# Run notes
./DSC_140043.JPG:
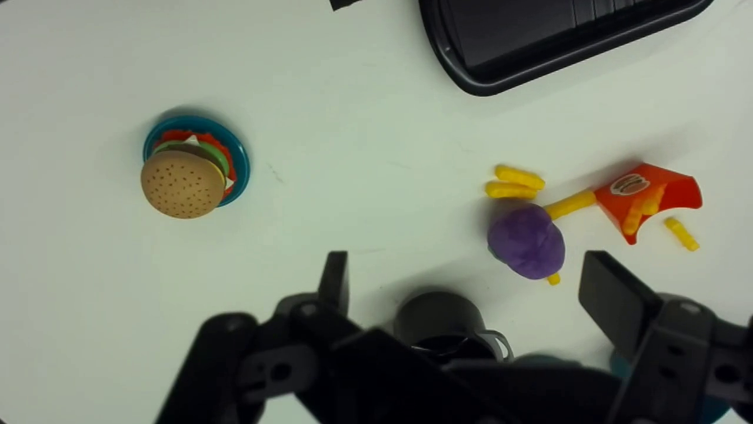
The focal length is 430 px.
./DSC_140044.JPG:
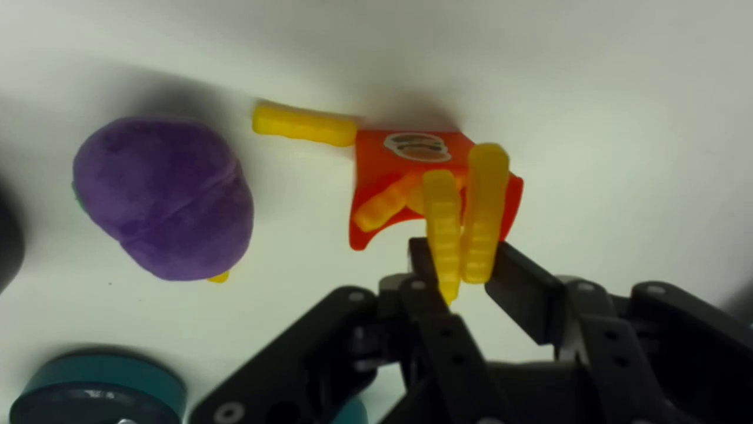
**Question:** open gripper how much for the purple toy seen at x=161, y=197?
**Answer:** approx. 8.1 cm

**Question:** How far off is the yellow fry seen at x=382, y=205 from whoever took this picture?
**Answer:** approx. 19.9 cm

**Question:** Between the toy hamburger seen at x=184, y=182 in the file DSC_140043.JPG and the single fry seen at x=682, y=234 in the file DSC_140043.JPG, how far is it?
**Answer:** approx. 53.2 cm

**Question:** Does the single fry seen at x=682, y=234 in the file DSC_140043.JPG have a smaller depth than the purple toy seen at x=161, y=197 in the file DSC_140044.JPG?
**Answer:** no

